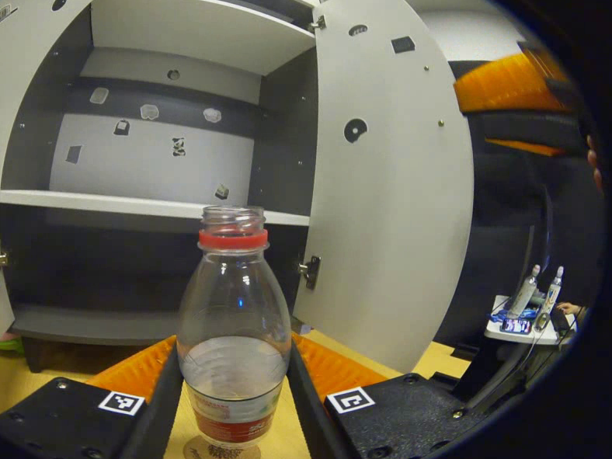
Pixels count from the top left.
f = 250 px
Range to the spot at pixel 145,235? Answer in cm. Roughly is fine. ~49 cm
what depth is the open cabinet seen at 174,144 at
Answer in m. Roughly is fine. ~0.48 m
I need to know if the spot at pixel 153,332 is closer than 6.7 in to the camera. Nope
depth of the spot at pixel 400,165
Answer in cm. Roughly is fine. ~30 cm
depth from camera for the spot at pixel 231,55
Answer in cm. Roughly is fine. ~46 cm
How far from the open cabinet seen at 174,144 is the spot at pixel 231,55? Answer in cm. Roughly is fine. ~31 cm
